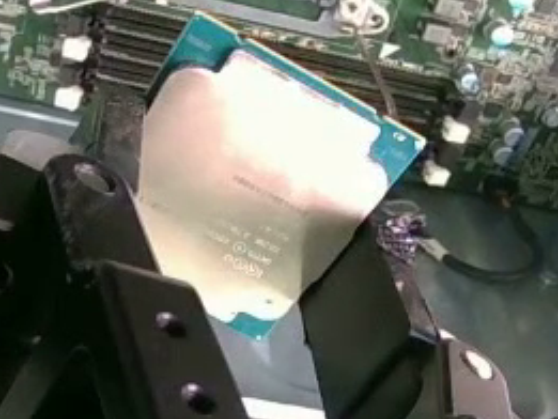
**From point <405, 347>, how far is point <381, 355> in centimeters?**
0.5 cm

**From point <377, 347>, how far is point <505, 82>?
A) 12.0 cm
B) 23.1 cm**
B

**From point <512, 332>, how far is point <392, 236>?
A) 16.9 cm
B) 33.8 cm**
A

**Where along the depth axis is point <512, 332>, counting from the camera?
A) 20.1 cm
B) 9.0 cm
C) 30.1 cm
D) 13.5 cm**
C

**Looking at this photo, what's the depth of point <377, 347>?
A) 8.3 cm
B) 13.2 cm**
B

